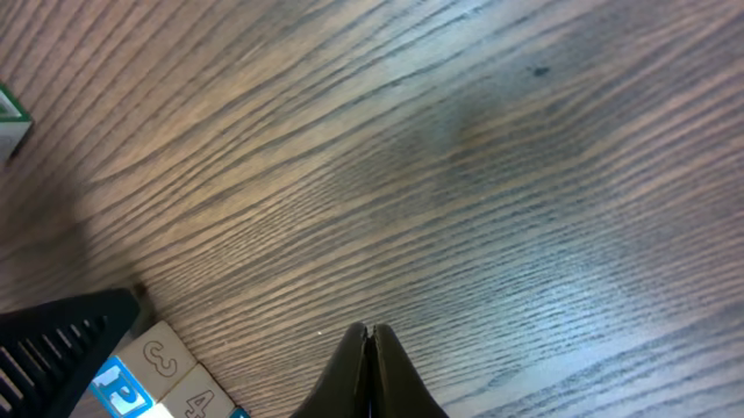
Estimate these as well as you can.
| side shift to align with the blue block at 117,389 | 11.7 cm to the left |
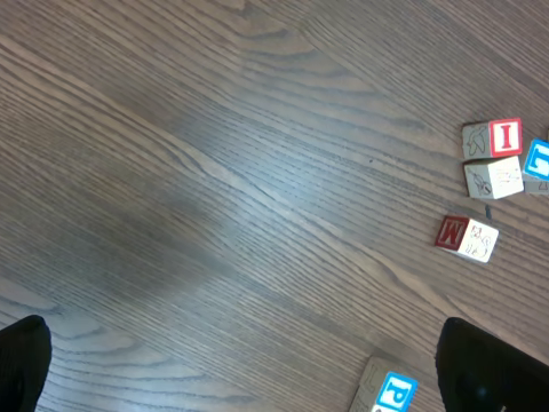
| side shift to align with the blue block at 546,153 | 26.0 cm to the right |
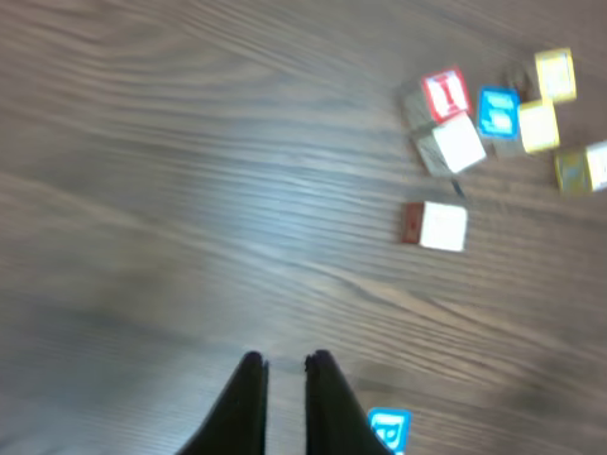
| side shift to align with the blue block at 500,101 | 15.0 cm to the right |
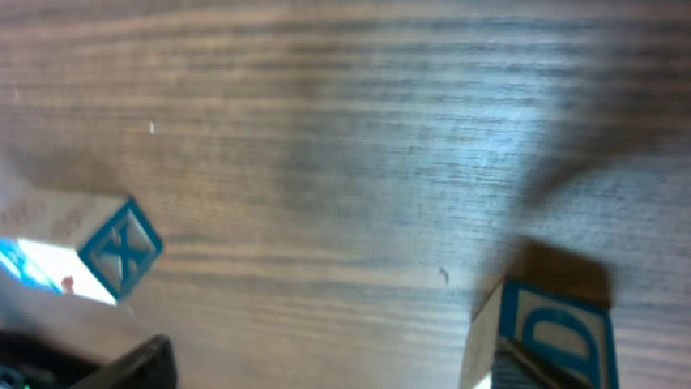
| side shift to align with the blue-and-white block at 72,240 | 8.9 cm to the left |
